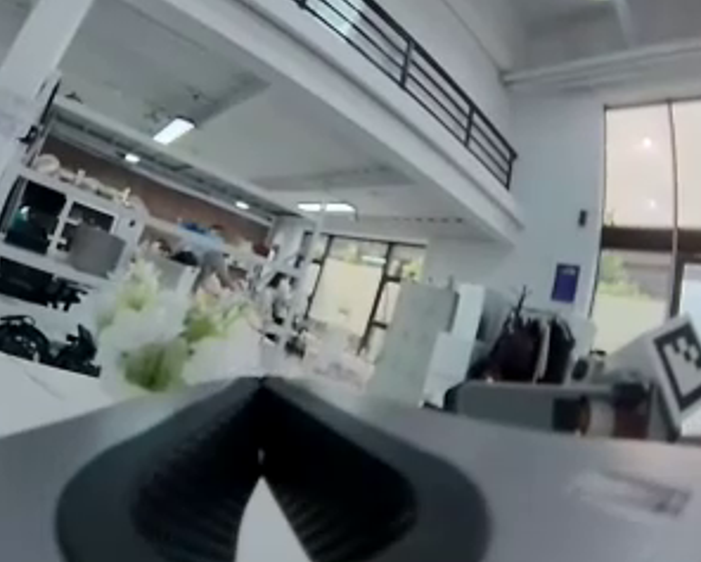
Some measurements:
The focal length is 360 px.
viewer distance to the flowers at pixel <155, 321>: 0.23 m
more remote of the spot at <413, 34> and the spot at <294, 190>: the spot at <294, 190>
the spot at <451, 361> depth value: 4.65 m
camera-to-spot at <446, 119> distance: 3.90 m
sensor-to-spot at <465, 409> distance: 0.22 m
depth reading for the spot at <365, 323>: 6.24 m
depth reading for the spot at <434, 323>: 5.01 m
